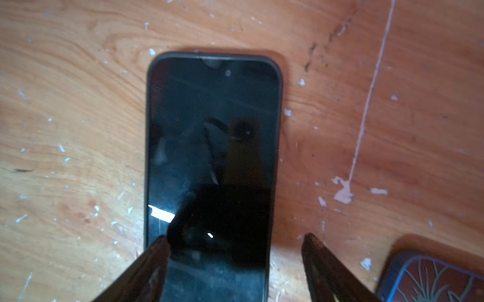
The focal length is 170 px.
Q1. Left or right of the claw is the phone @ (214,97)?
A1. left

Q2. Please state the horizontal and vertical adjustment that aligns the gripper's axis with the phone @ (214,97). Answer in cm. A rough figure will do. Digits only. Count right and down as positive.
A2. -1, -7

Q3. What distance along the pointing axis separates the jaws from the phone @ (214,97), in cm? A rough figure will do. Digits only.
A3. 4

